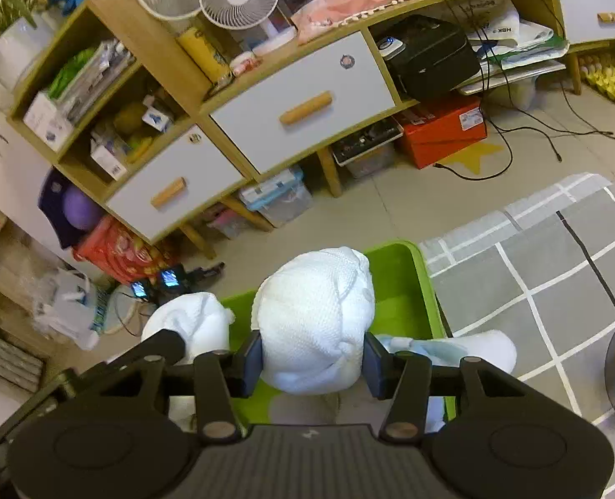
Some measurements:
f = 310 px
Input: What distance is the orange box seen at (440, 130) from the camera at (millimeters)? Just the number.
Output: 683
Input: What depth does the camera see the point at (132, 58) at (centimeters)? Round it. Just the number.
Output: 47
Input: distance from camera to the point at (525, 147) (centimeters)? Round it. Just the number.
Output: 63
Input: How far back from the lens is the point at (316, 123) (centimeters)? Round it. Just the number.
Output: 65
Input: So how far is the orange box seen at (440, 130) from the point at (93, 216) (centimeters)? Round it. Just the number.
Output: 103
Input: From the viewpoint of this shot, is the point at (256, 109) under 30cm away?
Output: nope
